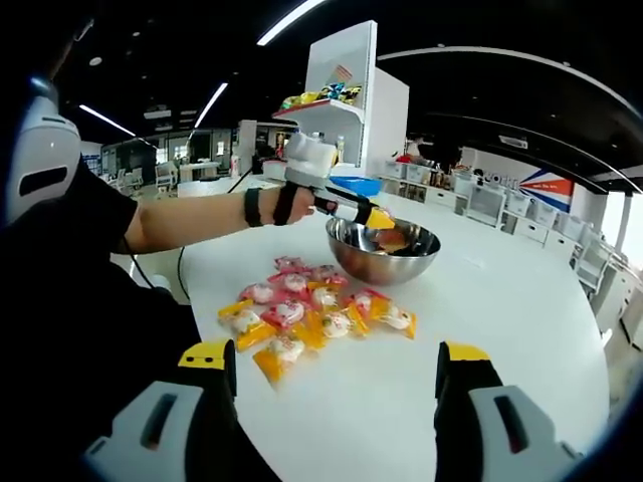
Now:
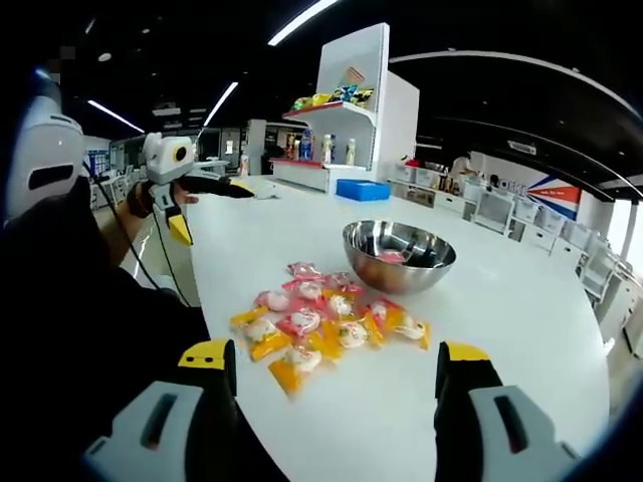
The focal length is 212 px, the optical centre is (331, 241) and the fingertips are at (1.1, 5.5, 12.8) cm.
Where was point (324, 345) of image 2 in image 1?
[308, 335]
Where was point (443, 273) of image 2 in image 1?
[428, 263]
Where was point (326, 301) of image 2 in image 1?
[310, 293]
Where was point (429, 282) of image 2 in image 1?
[414, 273]
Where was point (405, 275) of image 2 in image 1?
[389, 266]
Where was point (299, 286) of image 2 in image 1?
[284, 279]
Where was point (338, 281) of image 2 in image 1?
[322, 273]
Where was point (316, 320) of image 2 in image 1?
[300, 311]
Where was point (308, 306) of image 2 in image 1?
[293, 298]
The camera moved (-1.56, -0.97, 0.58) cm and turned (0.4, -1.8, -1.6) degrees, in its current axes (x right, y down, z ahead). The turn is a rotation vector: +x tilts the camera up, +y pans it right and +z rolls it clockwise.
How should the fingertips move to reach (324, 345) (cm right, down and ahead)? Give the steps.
In image 1: (308, 335)
Lens distortion: too large to triangulate
Depth by eye ≈ 22.5 cm
Right of the camera ≈ -0.7 cm
Down from the camera ≈ 12.1 cm
From the fingertips = (right, down, depth) − fingertips = (-0.7, 12.1, 22.5) − (1.1, 5.5, 12.8) = (-1.8, 6.6, 9.7) cm
Between the fingers? no
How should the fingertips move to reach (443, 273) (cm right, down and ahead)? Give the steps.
In image 1: (428, 263)
Lens distortion: too large to triangulate
Depth by eye ≈ 27.5 cm
Right of the camera ≈ 16.3 cm
Down from the camera ≈ 4.6 cm
From the fingertips = (right, down, depth) − fingertips = (16.3, 4.6, 27.5) − (1.1, 5.5, 12.8) = (15.2, -0.9, 14.7) cm
Between the fingers? no
